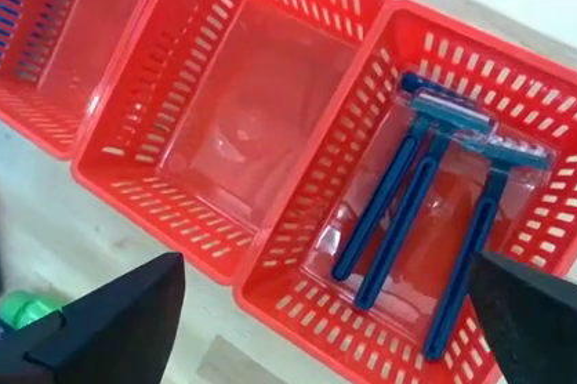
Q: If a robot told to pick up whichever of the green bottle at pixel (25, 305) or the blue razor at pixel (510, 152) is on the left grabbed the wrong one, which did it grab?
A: The blue razor
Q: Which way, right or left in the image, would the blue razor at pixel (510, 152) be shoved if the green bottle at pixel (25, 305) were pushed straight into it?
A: Right
